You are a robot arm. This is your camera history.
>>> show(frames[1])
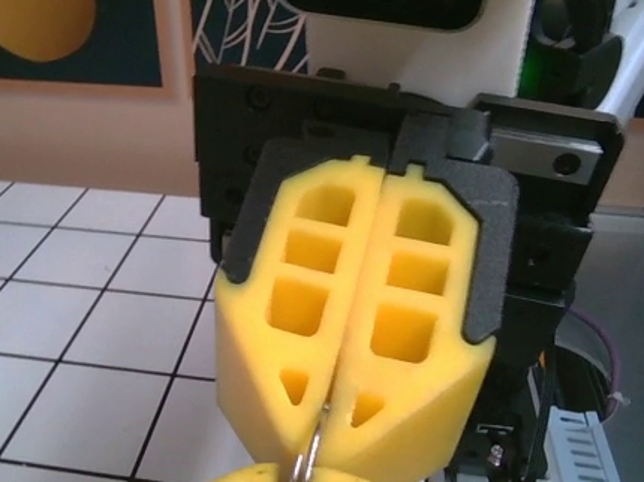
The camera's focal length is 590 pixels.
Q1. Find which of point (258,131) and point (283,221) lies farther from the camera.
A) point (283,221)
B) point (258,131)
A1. B

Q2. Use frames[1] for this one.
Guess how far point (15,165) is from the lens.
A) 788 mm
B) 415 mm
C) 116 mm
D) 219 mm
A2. A

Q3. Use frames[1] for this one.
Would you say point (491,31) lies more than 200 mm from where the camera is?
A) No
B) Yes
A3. A

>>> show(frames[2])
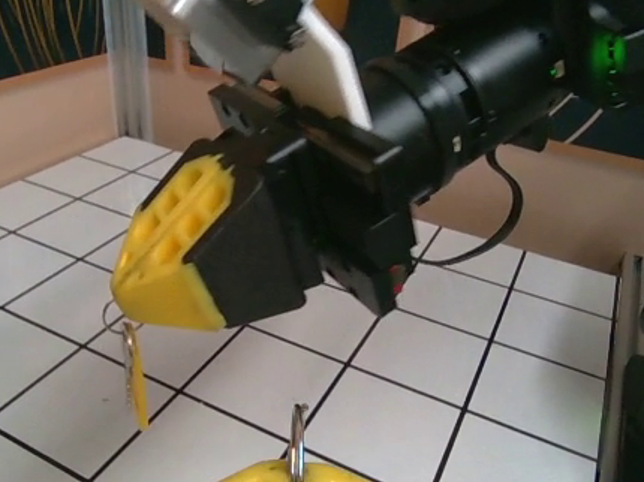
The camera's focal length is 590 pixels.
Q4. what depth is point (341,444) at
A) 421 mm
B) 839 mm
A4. A

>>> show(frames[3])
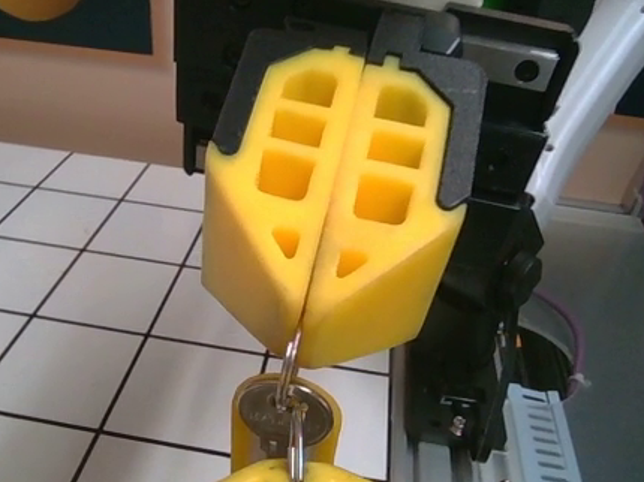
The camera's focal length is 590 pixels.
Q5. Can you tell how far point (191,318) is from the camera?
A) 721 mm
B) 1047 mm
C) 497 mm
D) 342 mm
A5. C

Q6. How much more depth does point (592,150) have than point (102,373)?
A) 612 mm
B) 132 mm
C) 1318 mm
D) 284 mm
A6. D

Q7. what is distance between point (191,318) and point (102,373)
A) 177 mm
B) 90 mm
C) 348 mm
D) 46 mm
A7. B

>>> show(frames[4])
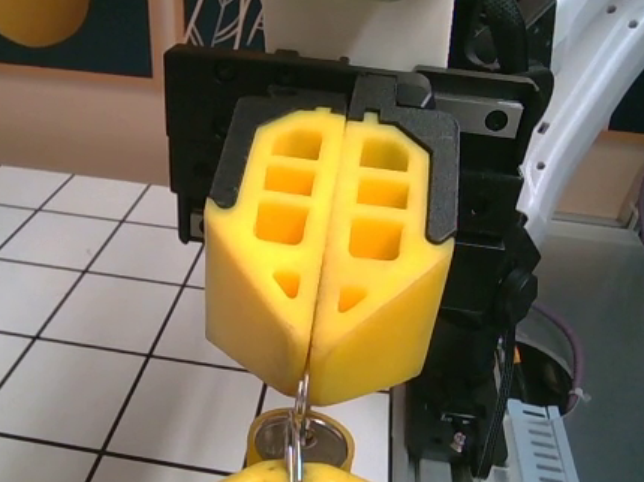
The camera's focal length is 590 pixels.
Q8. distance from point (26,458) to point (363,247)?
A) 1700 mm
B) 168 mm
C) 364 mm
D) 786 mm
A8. C

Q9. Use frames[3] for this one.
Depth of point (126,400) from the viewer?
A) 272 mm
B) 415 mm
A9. B

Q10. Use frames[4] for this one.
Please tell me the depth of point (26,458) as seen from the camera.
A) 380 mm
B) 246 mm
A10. A

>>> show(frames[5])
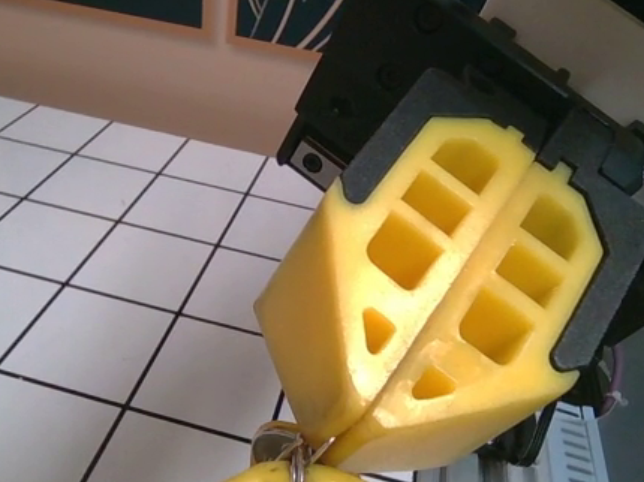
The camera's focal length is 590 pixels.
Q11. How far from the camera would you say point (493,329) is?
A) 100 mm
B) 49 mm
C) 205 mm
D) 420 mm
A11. A

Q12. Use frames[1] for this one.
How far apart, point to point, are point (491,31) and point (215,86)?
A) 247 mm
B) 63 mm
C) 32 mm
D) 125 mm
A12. B

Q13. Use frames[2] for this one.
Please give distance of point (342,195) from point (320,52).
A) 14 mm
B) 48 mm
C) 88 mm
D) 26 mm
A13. B

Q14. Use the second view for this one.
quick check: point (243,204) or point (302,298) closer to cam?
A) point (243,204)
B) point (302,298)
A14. A

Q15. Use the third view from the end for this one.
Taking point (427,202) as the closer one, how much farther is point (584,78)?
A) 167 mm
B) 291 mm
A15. B

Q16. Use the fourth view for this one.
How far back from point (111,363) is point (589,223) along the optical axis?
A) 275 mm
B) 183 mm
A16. A

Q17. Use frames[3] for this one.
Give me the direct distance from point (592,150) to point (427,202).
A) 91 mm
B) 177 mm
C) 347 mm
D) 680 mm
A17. D

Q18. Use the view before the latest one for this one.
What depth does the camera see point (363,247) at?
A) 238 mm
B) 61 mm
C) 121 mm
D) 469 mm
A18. C

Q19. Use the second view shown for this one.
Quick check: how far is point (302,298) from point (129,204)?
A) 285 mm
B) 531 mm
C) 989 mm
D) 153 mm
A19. B

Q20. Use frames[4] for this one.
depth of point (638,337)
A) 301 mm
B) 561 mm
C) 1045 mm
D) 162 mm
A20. B

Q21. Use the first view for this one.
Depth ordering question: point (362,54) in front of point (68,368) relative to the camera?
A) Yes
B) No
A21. A

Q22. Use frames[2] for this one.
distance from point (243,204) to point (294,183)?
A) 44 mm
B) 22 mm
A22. B

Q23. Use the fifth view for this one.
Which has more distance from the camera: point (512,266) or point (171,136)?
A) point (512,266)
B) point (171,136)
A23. B

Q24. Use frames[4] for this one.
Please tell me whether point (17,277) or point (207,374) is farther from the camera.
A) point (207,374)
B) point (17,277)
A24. B

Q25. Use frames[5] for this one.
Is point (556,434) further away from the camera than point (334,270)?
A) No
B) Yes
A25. B

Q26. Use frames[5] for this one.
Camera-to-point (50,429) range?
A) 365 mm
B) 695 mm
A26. A

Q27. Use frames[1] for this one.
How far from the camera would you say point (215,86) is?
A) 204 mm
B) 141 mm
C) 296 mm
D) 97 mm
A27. B

